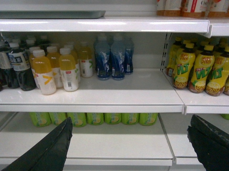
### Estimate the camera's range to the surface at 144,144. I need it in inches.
Roughly 27.8 inches from the viewpoint.

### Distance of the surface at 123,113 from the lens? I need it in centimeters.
It's roughly 78.1 centimeters from the lens.

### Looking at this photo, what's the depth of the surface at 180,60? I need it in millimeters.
Looks like 605 millimeters.

